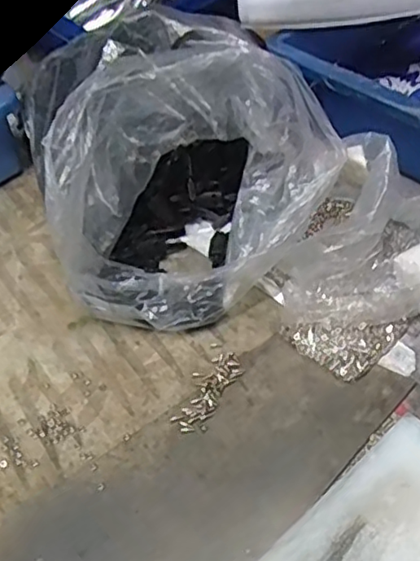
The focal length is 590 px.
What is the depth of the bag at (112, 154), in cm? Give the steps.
Edge pixels: (31, 159), (345, 159)
True size ≈ 23.9 cm
Size in the image = 345 - 31 = 314 px
Depth = focal length · true size / size in the image = 590 · 23.9 / 314 = 44.9 cm
